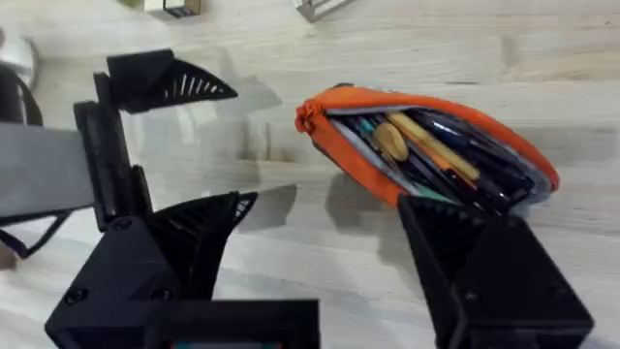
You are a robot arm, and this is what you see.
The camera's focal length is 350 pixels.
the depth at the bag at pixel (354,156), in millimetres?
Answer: 340 millimetres.
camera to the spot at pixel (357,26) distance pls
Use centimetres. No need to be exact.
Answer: I'd say 39 centimetres.
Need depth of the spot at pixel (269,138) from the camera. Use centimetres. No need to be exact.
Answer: 43 centimetres, roughly.
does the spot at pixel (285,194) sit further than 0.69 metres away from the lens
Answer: No
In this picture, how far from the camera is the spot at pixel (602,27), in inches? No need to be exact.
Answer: 12 inches or so.
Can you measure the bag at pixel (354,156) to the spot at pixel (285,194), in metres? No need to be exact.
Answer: ~0.12 metres
